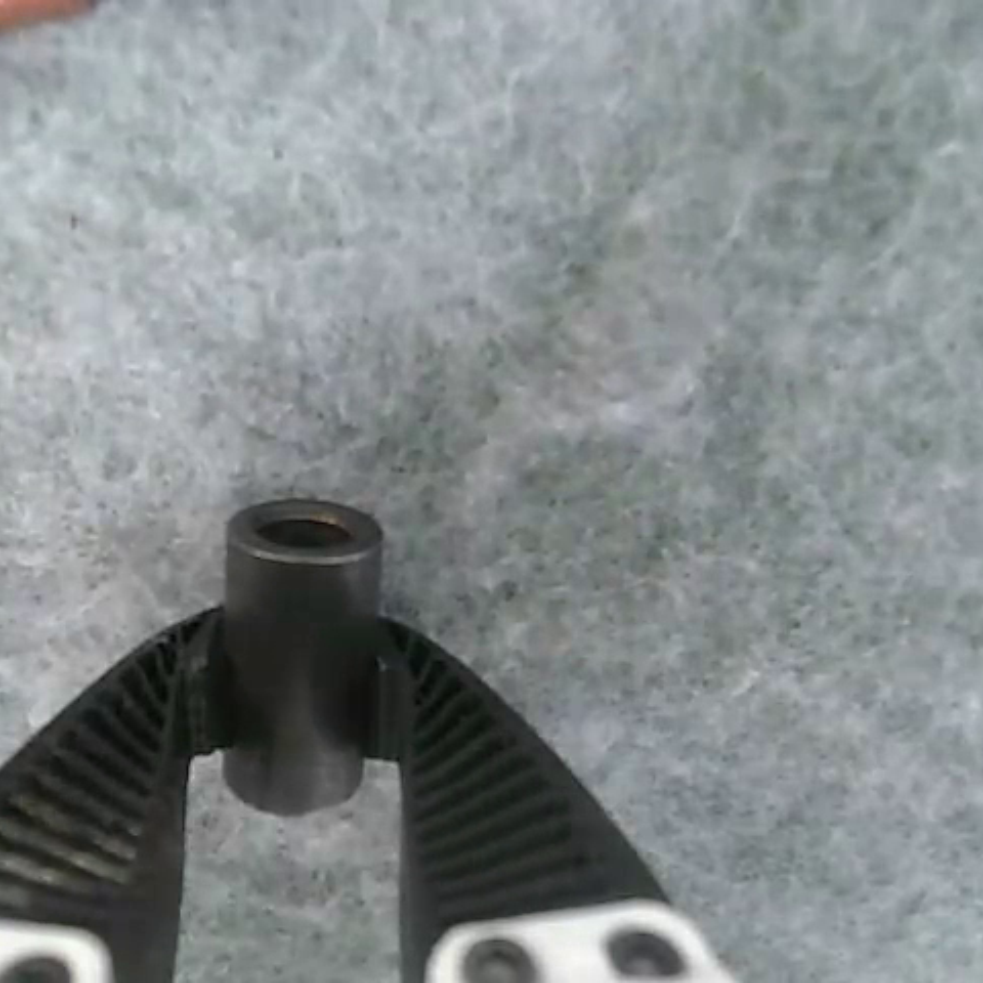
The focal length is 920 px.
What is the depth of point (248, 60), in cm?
11.2
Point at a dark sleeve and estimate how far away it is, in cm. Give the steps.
Position in the image: (297, 615)
Opposite edges: (295, 816), (304, 499)
Span in pixels = √((304 - 295)² + (816 - 499)²) = 317 px
Physical span ≈ 4.0 cm
Depth = focal length × physical span / span in pixels = 920 × 4.0 / 317 = 11.6 cm
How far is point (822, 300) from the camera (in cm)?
12.0
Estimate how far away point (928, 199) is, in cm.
11.7
